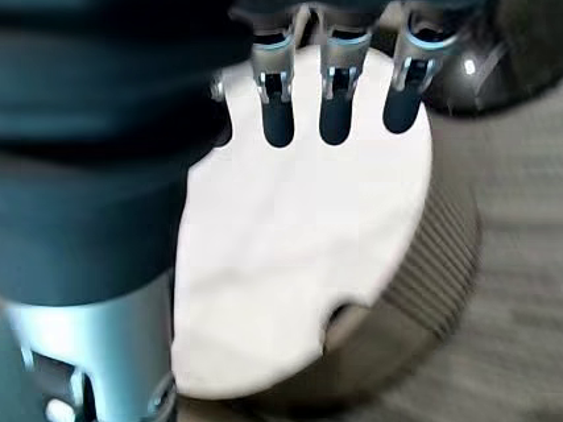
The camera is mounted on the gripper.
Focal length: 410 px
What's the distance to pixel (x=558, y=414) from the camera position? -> Depth: 53.3 cm.
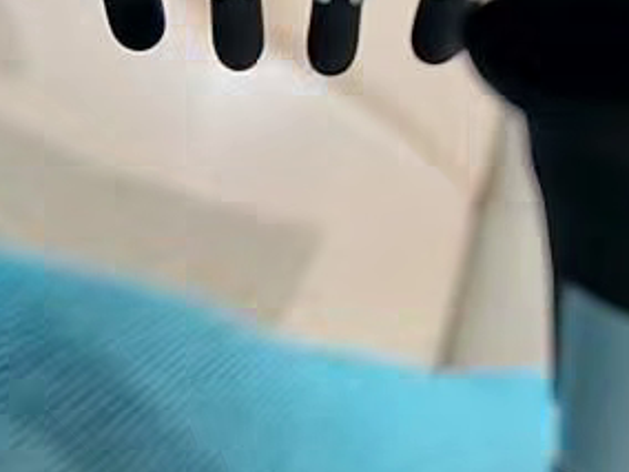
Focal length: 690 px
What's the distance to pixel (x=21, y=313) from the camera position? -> Depth: 13.7 cm.
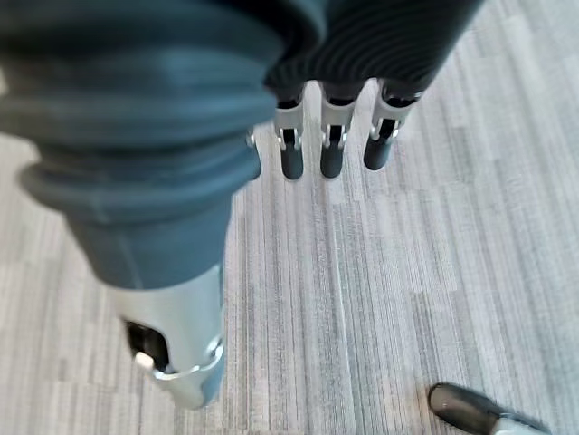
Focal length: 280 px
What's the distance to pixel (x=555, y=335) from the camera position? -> Depth: 52.3 cm.
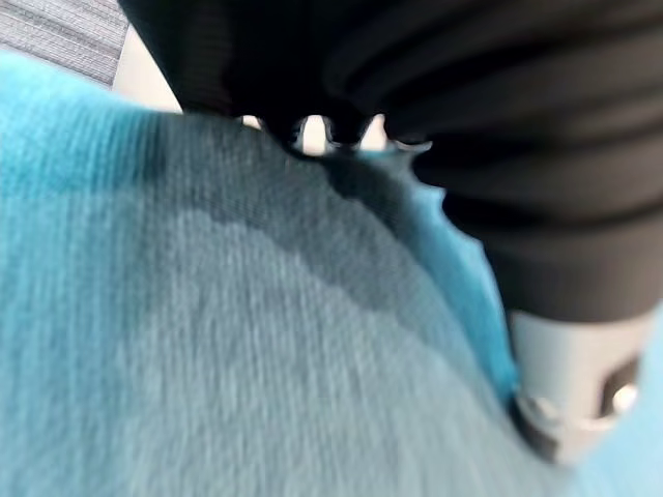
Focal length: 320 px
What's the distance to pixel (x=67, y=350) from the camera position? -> Depth: 6.6 cm.
